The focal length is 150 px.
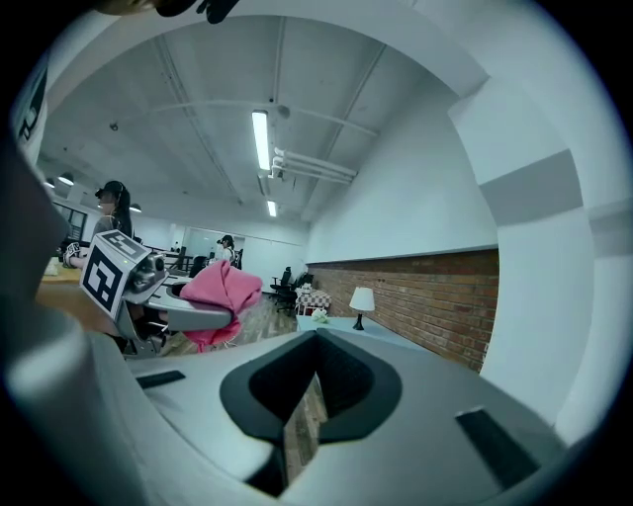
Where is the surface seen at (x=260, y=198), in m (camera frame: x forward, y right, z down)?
(4.568, -1.848, -1.774)

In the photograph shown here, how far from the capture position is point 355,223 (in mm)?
1917

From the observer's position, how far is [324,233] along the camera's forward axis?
3318mm

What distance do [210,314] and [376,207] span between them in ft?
5.380

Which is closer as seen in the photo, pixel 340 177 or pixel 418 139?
pixel 418 139

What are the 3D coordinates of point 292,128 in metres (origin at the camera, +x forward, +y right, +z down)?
(1.820, -0.362, -1.827)

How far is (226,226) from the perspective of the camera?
4.961 meters

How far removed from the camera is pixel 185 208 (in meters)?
4.574

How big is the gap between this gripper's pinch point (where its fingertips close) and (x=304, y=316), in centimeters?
136.0

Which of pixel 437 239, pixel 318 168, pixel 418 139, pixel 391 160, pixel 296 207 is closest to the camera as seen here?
pixel 437 239

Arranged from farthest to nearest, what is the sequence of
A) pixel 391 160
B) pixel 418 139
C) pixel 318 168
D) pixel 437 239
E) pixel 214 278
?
pixel 318 168 > pixel 391 160 > pixel 418 139 > pixel 437 239 > pixel 214 278

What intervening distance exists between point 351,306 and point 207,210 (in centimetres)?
608.3

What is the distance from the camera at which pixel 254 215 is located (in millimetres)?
5192

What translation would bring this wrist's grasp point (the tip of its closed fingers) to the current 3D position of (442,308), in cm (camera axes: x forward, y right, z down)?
(64.7, 81.9, 31.6)

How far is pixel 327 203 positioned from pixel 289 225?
2.325 m

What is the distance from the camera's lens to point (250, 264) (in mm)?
5051

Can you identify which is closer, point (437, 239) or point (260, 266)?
point (437, 239)

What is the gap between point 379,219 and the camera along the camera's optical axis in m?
1.413

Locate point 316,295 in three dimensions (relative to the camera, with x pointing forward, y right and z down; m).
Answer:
(2.596, 0.006, 0.776)

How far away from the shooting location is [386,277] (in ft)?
4.520

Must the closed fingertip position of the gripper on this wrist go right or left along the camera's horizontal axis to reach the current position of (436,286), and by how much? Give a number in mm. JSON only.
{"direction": "right", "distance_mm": 823}

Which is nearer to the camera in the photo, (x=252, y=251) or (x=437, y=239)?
(x=437, y=239)

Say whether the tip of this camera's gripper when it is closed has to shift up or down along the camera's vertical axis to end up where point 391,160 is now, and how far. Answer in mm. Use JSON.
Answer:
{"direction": "up", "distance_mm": 982}

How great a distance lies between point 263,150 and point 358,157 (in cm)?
144.9

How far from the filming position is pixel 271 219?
5.309 metres

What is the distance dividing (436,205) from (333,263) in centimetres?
217.3

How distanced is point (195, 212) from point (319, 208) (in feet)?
15.707
